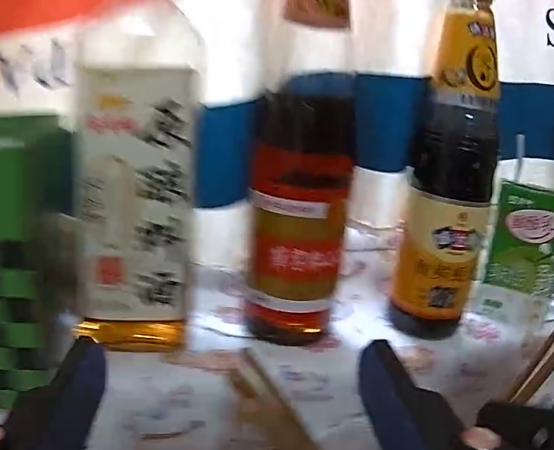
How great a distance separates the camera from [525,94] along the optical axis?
32.9cm

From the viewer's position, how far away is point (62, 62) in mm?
276

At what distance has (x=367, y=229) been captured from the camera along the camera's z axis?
1.053 ft

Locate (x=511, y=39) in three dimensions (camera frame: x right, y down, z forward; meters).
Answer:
(0.186, -0.141, 0.308)

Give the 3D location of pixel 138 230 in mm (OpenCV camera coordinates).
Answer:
(-72, 3, 235)

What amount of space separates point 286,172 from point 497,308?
0.217 metres

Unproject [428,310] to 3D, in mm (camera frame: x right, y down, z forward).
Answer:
(103, 57, 300)

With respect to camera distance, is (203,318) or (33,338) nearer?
(33,338)

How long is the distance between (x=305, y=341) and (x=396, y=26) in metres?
0.209

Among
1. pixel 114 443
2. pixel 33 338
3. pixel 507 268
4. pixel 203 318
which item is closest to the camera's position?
pixel 33 338

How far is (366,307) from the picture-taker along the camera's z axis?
346 millimetres

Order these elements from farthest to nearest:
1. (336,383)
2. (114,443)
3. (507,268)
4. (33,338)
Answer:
(507,268) → (336,383) → (114,443) → (33,338)

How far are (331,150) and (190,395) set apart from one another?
158 mm

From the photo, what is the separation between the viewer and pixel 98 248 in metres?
0.233

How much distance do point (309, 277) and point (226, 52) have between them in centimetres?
13.9

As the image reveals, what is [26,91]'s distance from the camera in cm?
27.3

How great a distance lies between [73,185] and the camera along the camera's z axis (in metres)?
0.228

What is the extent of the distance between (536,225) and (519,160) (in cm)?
5.5

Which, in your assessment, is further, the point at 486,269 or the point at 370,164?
the point at 486,269

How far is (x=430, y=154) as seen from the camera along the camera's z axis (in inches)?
11.15

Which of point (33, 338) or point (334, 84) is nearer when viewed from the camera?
point (33, 338)

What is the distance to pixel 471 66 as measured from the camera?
258 mm

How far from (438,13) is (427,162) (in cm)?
9.8
